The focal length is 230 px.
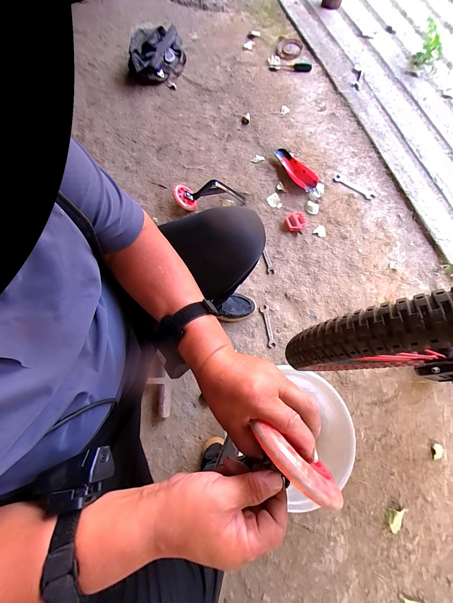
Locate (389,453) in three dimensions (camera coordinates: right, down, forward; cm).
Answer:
(49.8, 46.6, 71.7)

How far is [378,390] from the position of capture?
0.767 metres

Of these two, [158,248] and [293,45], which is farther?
[293,45]

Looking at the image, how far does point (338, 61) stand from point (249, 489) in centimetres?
185.7

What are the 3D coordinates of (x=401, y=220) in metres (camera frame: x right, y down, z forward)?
(0.673, -0.310, 0.902)

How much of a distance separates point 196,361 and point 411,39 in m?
1.875

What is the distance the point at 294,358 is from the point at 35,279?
33.8cm

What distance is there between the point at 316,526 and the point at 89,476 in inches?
29.29

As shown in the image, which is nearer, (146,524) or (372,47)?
(146,524)

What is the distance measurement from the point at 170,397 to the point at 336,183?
41.57 inches

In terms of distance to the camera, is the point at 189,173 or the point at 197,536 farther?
the point at 189,173

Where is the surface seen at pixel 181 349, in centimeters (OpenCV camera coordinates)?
(-5.5, 5.9, 29.0)

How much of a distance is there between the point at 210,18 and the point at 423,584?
8.456ft

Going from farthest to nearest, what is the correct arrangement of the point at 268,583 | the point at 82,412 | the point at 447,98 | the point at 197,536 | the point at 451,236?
the point at 447,98
the point at 451,236
the point at 268,583
the point at 82,412
the point at 197,536

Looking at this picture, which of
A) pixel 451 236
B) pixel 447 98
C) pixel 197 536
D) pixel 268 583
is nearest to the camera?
pixel 197 536

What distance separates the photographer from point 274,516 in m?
0.221

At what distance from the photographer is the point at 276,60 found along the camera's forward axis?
1.254 metres

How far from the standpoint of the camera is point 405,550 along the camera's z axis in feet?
2.120

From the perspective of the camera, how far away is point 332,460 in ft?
2.104

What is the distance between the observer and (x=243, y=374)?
0.251 meters

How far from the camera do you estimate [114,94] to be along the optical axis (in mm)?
1163

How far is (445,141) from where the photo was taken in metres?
0.957

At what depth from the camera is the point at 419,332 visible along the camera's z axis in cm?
21.7
